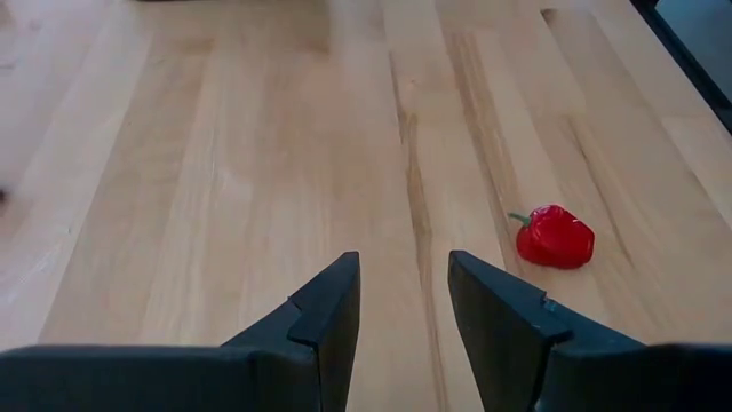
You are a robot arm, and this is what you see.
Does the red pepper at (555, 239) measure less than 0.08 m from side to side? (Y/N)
Y
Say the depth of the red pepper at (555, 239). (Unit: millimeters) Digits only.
187
